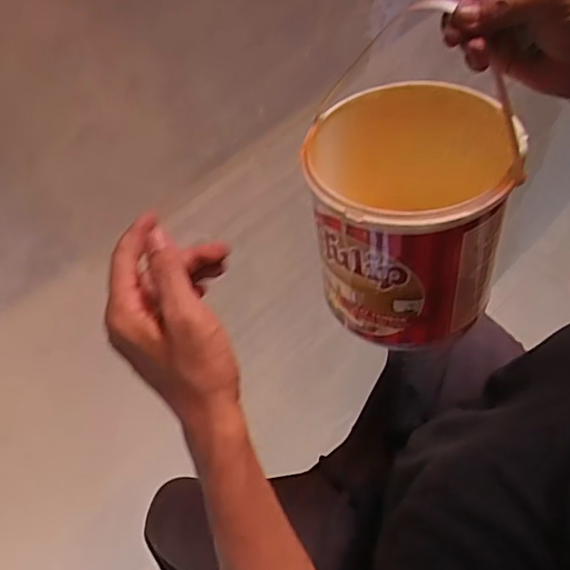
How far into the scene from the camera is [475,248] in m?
0.475

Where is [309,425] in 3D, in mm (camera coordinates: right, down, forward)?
(73, 416, 1676)

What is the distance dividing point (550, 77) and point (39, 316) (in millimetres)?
702

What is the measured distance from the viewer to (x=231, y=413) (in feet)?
1.143

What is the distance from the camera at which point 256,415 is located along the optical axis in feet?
4.854

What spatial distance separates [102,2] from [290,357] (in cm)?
97.5

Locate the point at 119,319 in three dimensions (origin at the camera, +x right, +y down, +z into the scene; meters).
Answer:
(-0.101, 0.021, 0.351)

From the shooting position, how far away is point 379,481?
65.1 cm

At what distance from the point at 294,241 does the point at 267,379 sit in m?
0.439

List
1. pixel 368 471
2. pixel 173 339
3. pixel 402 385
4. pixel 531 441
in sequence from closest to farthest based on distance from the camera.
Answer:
pixel 531 441 → pixel 173 339 → pixel 368 471 → pixel 402 385

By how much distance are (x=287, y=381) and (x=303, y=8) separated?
94.6 cm

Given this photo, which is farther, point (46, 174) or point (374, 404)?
point (374, 404)

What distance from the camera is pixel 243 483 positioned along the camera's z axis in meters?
0.357

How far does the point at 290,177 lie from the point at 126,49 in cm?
35.8

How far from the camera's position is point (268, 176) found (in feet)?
2.929

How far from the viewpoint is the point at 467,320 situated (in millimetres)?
553

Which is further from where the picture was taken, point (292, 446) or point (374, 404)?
point (292, 446)

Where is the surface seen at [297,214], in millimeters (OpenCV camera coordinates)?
(23, -130, 1049)

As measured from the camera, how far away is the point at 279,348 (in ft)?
4.470

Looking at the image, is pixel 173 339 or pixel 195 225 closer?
pixel 173 339

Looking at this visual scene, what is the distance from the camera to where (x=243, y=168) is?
824mm

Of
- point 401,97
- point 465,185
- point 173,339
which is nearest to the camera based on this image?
point 173,339

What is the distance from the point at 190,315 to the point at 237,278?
733 mm
